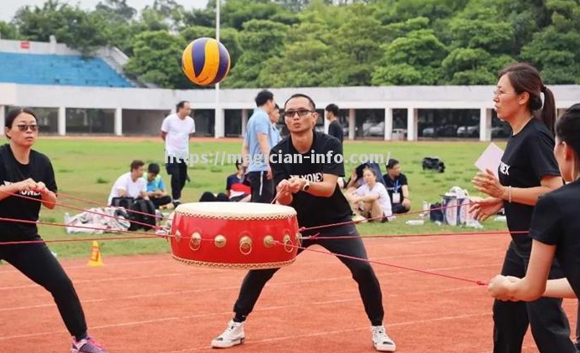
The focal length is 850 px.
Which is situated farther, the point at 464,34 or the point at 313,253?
the point at 464,34

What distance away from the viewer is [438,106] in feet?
189

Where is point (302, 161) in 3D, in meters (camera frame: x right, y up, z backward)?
(0.10, 0.13, -6.99)

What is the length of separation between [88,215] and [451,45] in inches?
2107

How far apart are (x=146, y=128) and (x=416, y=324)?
63.5 m

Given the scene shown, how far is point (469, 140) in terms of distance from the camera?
190 feet

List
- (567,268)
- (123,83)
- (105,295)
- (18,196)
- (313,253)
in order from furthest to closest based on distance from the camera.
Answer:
(123,83) → (313,253) → (105,295) → (18,196) → (567,268)

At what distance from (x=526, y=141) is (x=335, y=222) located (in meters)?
2.04

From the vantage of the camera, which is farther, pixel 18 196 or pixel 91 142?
pixel 91 142

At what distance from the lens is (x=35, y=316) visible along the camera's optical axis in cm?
853

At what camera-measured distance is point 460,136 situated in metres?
60.4

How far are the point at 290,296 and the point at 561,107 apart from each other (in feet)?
149

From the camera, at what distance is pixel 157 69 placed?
75.2 metres

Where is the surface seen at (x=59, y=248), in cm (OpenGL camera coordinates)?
(-348, -108, -1279)

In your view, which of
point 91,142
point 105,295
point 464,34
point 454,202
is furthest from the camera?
point 464,34

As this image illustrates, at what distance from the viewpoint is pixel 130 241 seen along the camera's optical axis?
13859 mm

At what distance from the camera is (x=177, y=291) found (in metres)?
9.86

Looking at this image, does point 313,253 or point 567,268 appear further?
point 313,253

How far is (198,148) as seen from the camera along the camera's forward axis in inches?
1684

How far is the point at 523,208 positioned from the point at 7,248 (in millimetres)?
3863

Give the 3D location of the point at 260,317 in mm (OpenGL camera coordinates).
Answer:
(-293, -1408, -8513)

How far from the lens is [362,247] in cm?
707

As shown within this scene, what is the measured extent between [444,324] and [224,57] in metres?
9.37
